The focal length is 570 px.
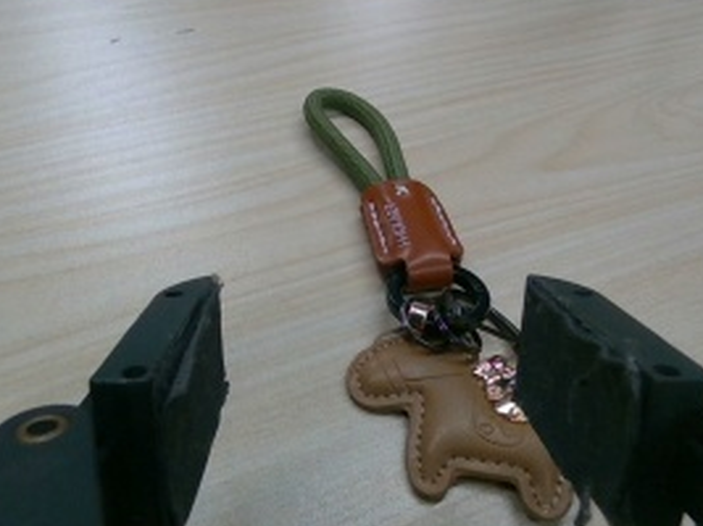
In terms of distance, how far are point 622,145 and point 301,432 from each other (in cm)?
17.0

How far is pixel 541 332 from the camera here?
3.63 inches

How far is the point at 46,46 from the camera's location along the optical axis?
0.251 m

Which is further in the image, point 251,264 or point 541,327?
point 251,264

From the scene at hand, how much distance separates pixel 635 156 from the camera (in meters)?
0.219

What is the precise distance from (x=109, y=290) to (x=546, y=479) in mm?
119

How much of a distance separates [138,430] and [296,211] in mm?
123

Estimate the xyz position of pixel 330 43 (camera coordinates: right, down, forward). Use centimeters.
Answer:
(-1.0, -10.2, 26.7)

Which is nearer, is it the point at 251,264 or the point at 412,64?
the point at 251,264

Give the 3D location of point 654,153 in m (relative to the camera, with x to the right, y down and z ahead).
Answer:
(0.114, -0.041, 0.221)

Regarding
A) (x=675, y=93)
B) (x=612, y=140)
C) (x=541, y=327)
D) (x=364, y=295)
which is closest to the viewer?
(x=541, y=327)

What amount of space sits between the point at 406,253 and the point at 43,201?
0.117 m

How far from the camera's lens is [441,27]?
28.6 cm

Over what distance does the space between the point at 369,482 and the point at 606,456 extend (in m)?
0.061

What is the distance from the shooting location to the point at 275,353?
0.145 meters

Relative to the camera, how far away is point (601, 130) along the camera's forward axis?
0.755 ft

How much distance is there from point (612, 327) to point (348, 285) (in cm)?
9.0

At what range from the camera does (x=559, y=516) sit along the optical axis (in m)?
0.118

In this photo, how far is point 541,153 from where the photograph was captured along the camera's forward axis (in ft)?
0.709

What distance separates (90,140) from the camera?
0.666 ft

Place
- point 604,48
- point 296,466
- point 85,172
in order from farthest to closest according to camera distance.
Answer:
1. point 604,48
2. point 85,172
3. point 296,466

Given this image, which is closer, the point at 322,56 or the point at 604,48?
the point at 322,56

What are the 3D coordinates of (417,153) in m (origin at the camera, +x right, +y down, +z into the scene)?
(0.024, -0.040, 0.211)
